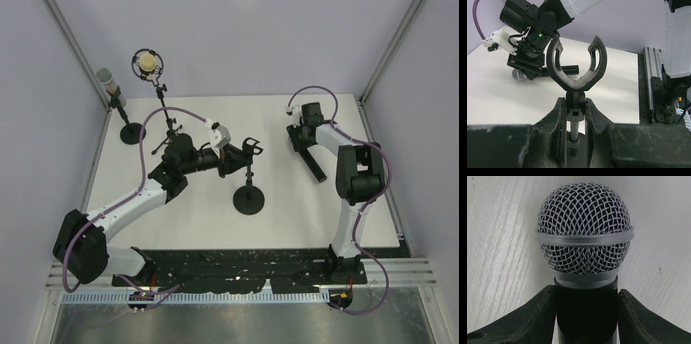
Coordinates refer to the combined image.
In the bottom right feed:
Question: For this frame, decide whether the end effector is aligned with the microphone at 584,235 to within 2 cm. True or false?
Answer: False.

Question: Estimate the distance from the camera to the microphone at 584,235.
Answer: 11.4 cm.

